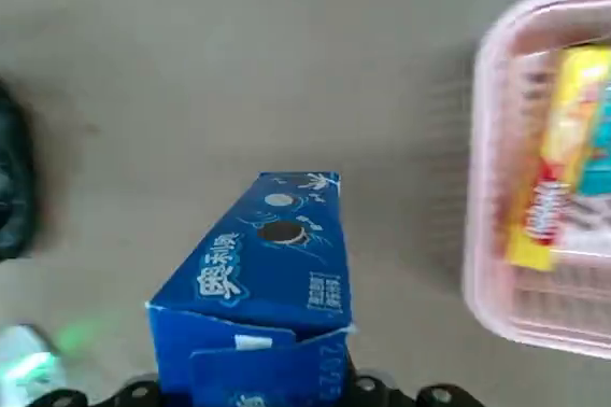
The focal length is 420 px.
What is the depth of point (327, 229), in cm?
16.0
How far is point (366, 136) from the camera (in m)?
0.52
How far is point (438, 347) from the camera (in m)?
0.55
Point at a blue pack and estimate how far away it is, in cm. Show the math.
Pixel: (252, 316)
Opposite edges: (150, 325), (349, 307)
Apparent size = sqrt((349 - 150)^2 + (325 - 307)^2) = 200 px
Actual size ≈ 4.9 cm
Distance = focal length * actual size / apparent size = 420 * 4.9 / 200 = 10.3 cm
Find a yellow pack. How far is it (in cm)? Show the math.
Pixel: (586, 67)
Opposite edges: (523, 266), (592, 46)
Apparent size = sqrt((592 - 523)^2 + (266 - 46)^2) = 231 px
Actual size ≈ 19.7 cm
Distance = focal length * actual size / apparent size = 420 * 19.7 / 231 = 35.8 cm
